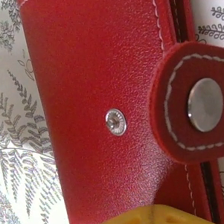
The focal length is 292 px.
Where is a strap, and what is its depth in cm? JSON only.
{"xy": [207, 105], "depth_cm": 5.8}
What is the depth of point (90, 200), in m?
0.12
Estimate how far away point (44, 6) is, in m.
0.10
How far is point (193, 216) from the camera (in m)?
0.08
